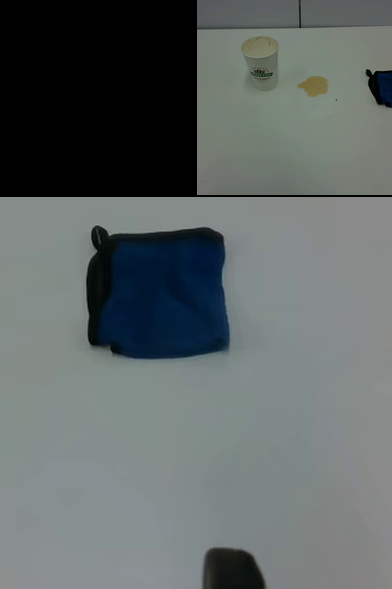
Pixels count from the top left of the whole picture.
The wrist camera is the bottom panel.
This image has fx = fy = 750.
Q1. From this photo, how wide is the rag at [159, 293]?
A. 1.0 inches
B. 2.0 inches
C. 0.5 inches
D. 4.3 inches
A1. D.

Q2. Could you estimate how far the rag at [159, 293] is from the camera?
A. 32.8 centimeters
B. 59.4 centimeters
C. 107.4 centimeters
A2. B.

